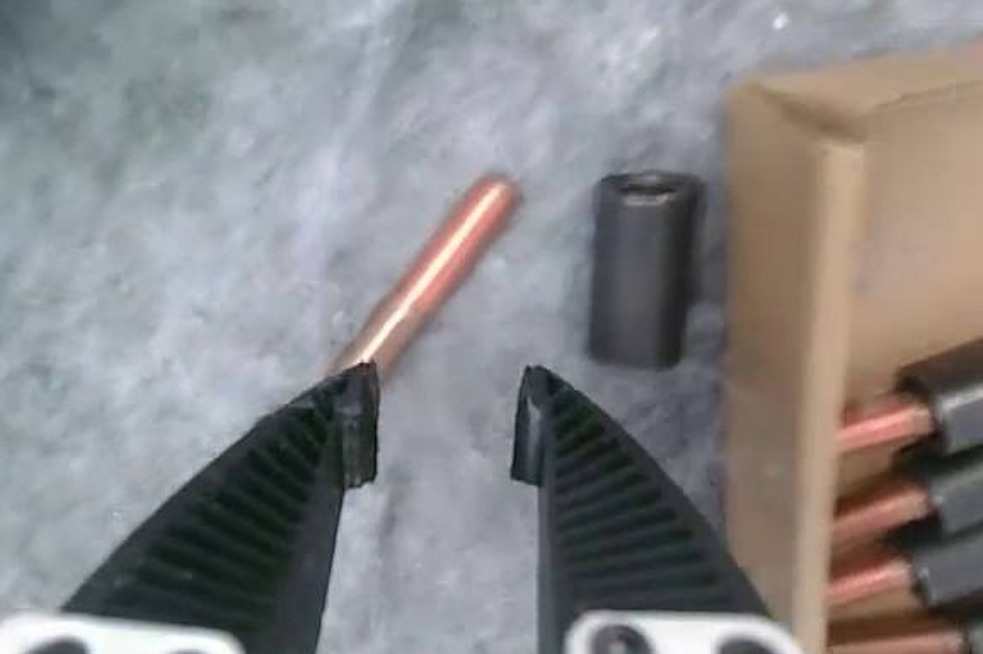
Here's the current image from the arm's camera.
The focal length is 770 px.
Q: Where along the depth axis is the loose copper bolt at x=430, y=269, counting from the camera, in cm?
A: 14.0 cm.
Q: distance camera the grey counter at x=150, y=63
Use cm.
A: 12.8 cm.
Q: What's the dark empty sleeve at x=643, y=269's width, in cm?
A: 1.9 cm.
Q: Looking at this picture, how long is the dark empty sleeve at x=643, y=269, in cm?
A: 3.6 cm.
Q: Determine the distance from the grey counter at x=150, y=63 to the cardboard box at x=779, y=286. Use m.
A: 0.109 m.
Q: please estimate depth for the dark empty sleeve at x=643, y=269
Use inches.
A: 5.3 in.
